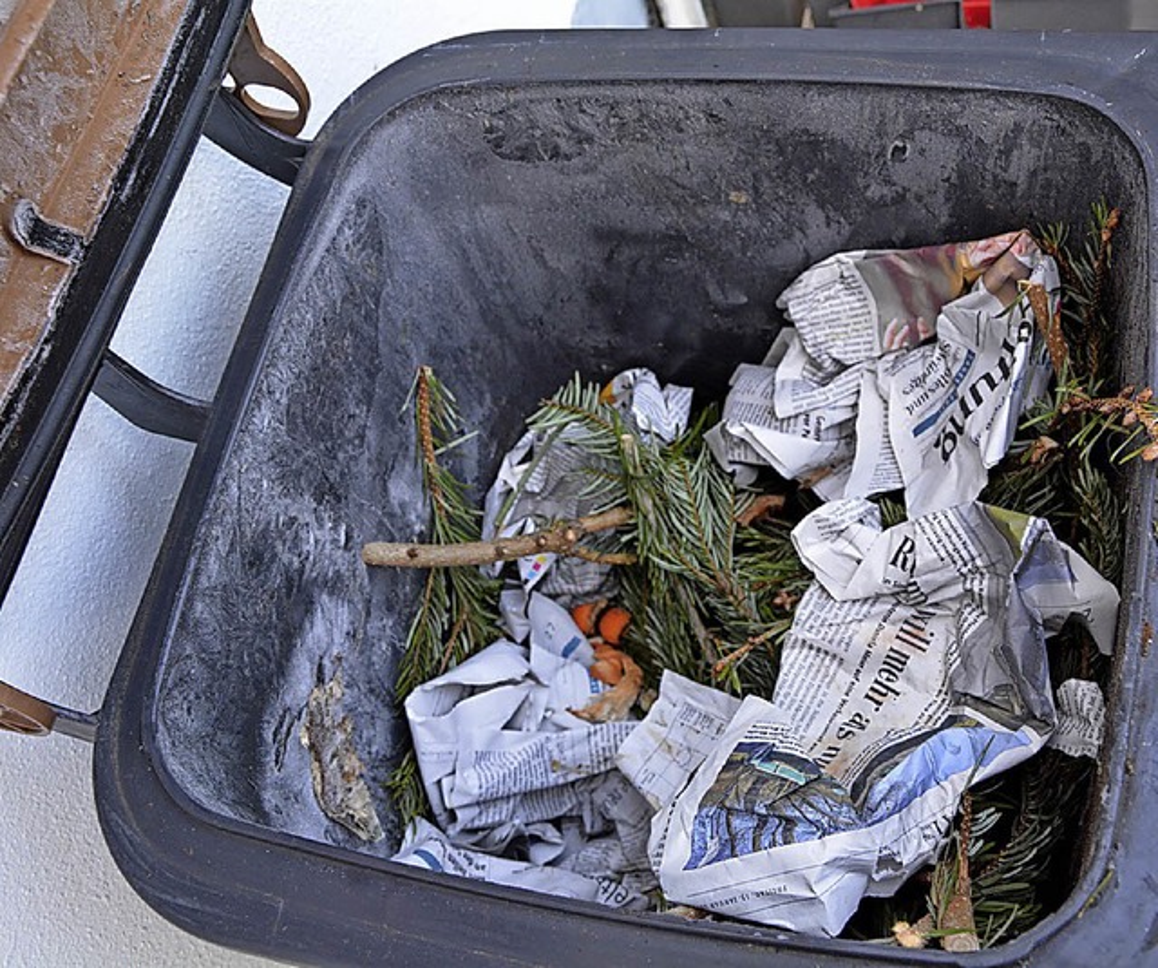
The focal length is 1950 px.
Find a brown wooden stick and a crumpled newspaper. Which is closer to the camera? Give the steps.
Brown wooden stick: pixel (500, 549), depth: about 134.9 cm
Crumpled newspaper: pixel (883, 713), depth: about 122.5 cm
Depths: 122.5 < 134.9
Answer: crumpled newspaper
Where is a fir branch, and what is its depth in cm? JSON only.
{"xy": [444, 592], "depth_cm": 140.5}
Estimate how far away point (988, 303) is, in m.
1.275
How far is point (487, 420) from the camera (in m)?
1.466
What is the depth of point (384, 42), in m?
1.572
